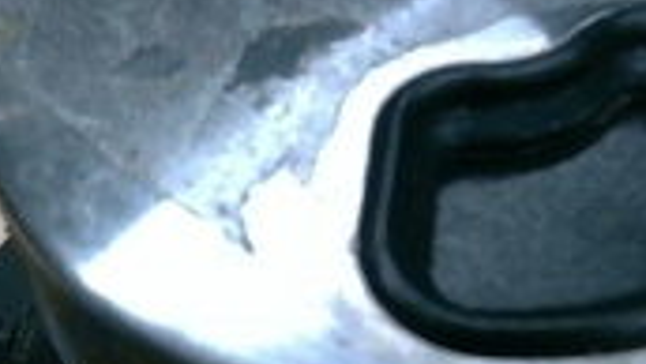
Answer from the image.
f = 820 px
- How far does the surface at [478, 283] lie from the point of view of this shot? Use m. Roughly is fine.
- 0.06 meters from the camera.
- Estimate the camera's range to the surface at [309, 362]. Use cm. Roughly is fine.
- Around 5 centimeters.
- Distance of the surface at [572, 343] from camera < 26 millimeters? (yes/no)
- no
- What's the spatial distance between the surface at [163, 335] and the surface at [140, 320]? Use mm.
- Somewhere around 2 millimeters.
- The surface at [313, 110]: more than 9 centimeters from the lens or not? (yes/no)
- no
